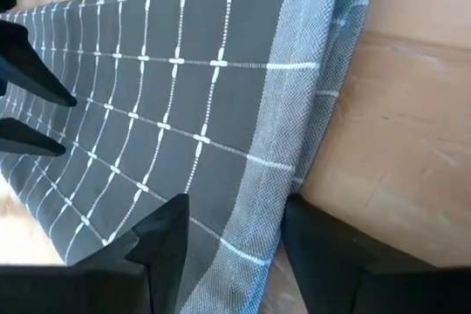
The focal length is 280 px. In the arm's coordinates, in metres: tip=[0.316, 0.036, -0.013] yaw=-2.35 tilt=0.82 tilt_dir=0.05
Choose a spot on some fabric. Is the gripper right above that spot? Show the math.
Fabric: pixel (204, 78)
Going straight down, the gripper lands at: (241, 206)
Gap right in the image ≈ -0.018 m
Gap up in the image ≈ 0.057 m
Image right, in the arm's axes = (cos(yaw), sin(yaw)) = (cos(-2.35), sin(-2.35)) = (-0.703, -0.711)
Image up, in the arm's axes = (-sin(yaw), cos(yaw)) = (0.711, -0.703)
Move = gap right × image right + gap up × image up = -0.018 × (-0.703, -0.711) + 0.057 × (0.711, -0.703) = (0.053, -0.027) m
Target = tip + move = (0.316, 0.036) + (0.053, -0.027) = (0.369, 0.009) m
Distance to move = √(0.053² + (-0.027)²) = 0.059 m
Lined up (within 0.02 m)? 0.059 ≥ 0.02, so no
